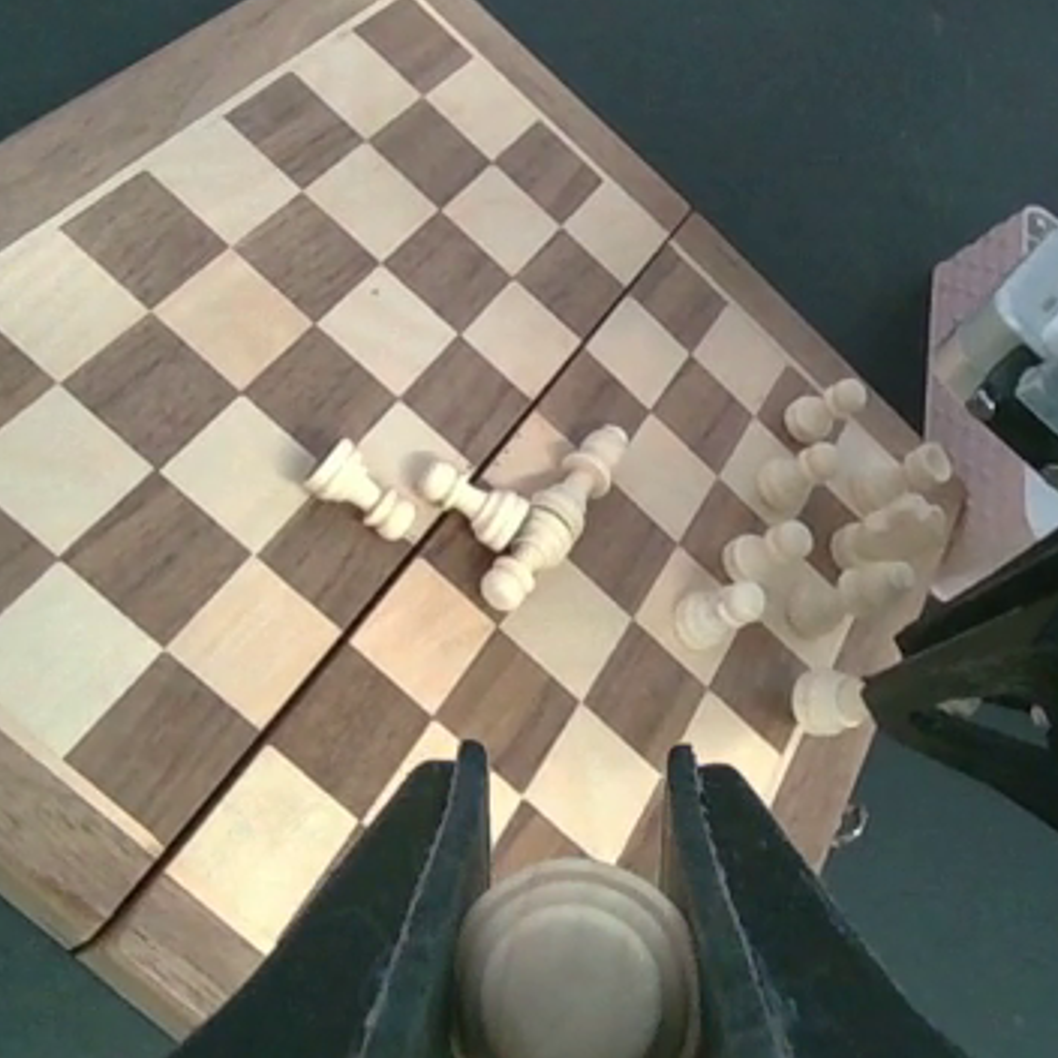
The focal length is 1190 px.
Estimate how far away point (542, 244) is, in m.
0.369
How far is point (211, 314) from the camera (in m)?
0.299
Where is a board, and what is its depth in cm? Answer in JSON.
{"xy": [578, 686], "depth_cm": 30.8}
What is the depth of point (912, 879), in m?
0.370
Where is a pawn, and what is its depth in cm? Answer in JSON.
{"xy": [710, 617], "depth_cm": 32.3}
